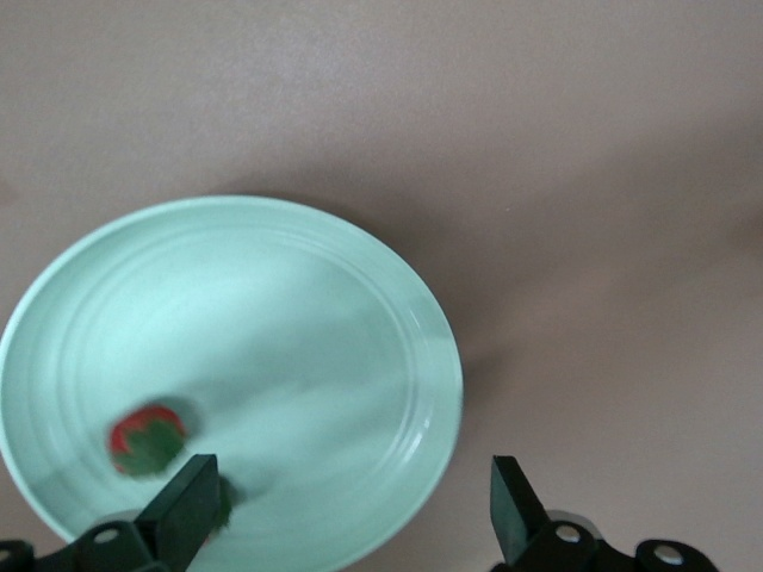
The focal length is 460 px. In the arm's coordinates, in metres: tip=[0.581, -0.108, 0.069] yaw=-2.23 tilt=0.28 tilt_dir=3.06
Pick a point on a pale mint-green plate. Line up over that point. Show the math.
Pale mint-green plate: at (258, 315)
Spot straight below the gripper: (342, 374)
Error right in the picture ≈ -0.036 m
Error up in the picture ≈ 0.034 m
Picture right, in the arm's axes = (cos(yaw), sin(yaw)) = (cos(-2.23), sin(-2.23)) = (-0.612, -0.790)
Picture up, in the arm's axes = (-sin(yaw), cos(yaw)) = (0.790, -0.612)
Move = error right × picture right + error up × picture up = -0.036 × (-0.612, -0.790) + 0.034 × (0.790, -0.612) = (0.049, 0.008) m
Goal = tip + move = (0.581, -0.108) + (0.049, 0.008) = (0.630, -0.100) m
Length of the move = √(0.049² + 0.008²) = 0.050 m
Lined up to begin with (within 0.02 m)? 0.050 ≥ 0.02, so no
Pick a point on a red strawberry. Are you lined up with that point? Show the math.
Red strawberry: at (147, 440)
Spot straight below the gripper: (342, 374)
Error right in the picture ≈ -0.090 m
Error up in the picture ≈ -0.016 m
Picture right, in the arm's axes = (cos(yaw), sin(yaw)) = (cos(-2.23), sin(-2.23)) = (-0.612, -0.790)
Picture up, in the arm's axes = (-sin(yaw), cos(yaw)) = (0.790, -0.612)
Move = error right × picture right + error up × picture up = -0.090 × (-0.612, -0.790) + (-0.016) × (0.790, -0.612) = (0.042, 0.081) m
Goal = tip + move = (0.581, -0.108) + (0.042, 0.081) = (0.623, -0.027) m
Length of the move = √(0.042² + 0.081²) = 0.091 m
Lined up (within 0.02 m)? 0.091 ≥ 0.02, so no
